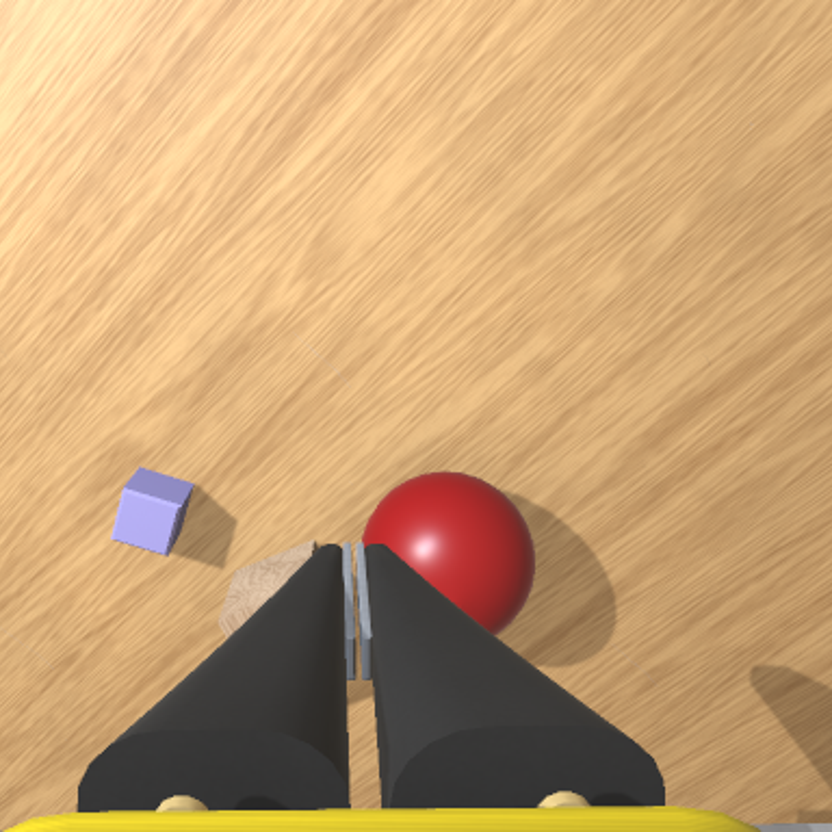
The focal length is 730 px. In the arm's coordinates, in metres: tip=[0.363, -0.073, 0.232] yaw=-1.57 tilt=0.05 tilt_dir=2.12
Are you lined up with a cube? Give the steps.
Cube: pixel (152, 512)
Going straight down, the gripper lands at: (361, 350)
Gap right in the image ~ -0.084 m
Gap up in the image ~ -0.060 m
Image right, in the arm's axes = (cos(yaw), sin(yaw)) = (cos(-1.57), sin(-1.57)) = (0.001, -1.000)
Image up, in the arm's axes = (-sin(yaw), cos(yaw)) = (1.000, 0.001)
Move = gap right * image right + gap up * image up = -0.084 * (0.001, -1.000) + (-0.060) * (1.000, 0.001) = (-0.060, 0.084) m
Goal = tip + move = (0.363, -0.073) + (-0.060, 0.084) = (0.303, 0.011) m
Distance to move = sqrt((-0.060)**2 + 0.084**2) = 0.103 m
Lined up (within 0.02 m)? 0.103 >= 0.02, so no
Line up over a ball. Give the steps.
Ball: pixel (460, 542)
Going straight down, the gripper lands at: (361, 350)
Gap right in the image ~ 0.034 m
Gap up in the image ~ -0.054 m
Image right, in the arm's axes = (cos(yaw), sin(yaw)) = (cos(-1.57), sin(-1.57)) = (0.001, -1.000)
Image up, in the arm's axes = (-sin(yaw), cos(yaw)) = (1.000, 0.001)
Move = gap right * image right + gap up * image up = 0.034 * (0.001, -1.000) + (-0.054) * (1.000, 0.001) = (-0.054, -0.034) m
Goal = tip + move = (0.363, -0.073) + (-0.054, -0.034) = (0.309, -0.107) m
Distance to move = sqrt((-0.054)**2 + (-0.034)**2) = 0.064 m
Lined up before the move (within 0.02 m)? 0.064 >= 0.02, so no
